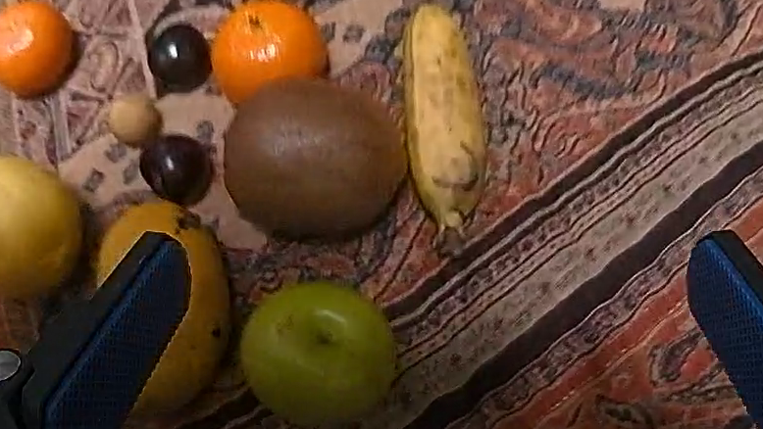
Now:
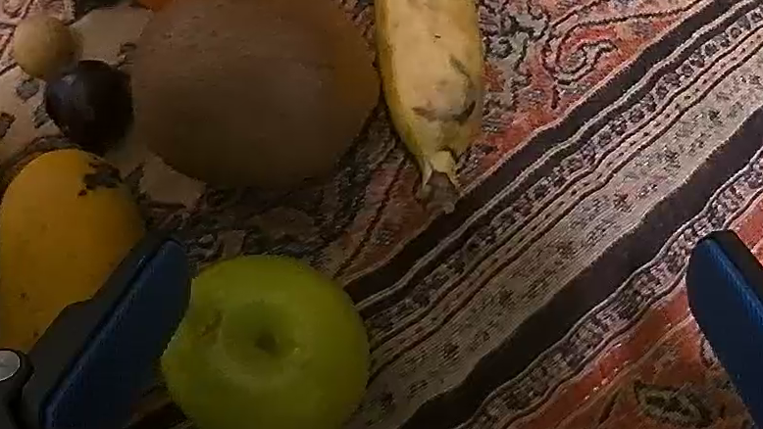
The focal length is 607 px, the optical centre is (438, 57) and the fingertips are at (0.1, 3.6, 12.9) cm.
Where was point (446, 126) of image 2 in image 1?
[456, 193]
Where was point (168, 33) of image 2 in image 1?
[249, 120]
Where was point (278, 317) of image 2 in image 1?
[330, 323]
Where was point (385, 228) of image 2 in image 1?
[409, 269]
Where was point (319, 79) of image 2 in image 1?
[364, 157]
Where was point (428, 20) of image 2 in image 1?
[444, 114]
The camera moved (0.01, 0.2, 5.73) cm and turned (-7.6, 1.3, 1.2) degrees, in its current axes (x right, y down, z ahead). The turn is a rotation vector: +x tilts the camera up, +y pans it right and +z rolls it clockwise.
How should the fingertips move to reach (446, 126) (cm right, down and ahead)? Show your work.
Same point in image 1: (456, 193)
Lens distortion: too large to triangulate
Depth ≈ 15.4 cm
Right of the camera = (x − centre x) × depth ÷ focal length = (446 − 438) × 15.4 ÷ 607 = 0.2 cm
Down from the camera = (y − centre y) × depth ÷ focal length = (126 − 57) × 15.4 ÷ 607 = 1.8 cm
Offset = (right, down, depth) − fingertips = (0.2, 1.8, 15.4) − (0.1, 3.6, 12.9) = (0.1, -1.8, 2.5) cm
Is that point where the fingertips would close? no
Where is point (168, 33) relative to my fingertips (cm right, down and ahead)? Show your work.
Same point in image 1: (249, 120)
Lens distortion: too large to triangulate
Depth ≈ 13.8 cm
Right of the camera ≈ -6.6 cm
Down from the camera ≈ -0.6 cm
Offset = (right, down, depth) − fingertips = (-6.6, -0.6, 13.8) − (0.1, 3.6, 12.9) = (-6.7, -4.2, 0.9) cm
Is that point where the fingertips would close? no
